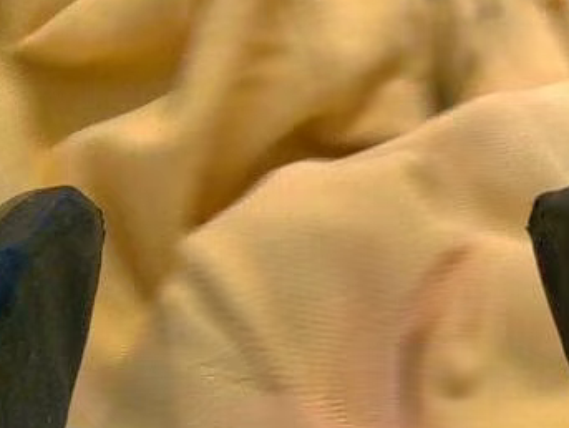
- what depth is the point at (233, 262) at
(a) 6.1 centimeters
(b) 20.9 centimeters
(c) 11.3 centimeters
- c
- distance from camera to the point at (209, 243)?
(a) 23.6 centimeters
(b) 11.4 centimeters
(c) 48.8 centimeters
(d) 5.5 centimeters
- b
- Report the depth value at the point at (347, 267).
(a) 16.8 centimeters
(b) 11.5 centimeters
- b
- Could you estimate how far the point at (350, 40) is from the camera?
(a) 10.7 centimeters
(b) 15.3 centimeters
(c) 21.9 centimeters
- b
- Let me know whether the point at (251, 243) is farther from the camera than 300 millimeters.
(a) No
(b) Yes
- a
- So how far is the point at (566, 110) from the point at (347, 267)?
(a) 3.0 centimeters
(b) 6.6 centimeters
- b
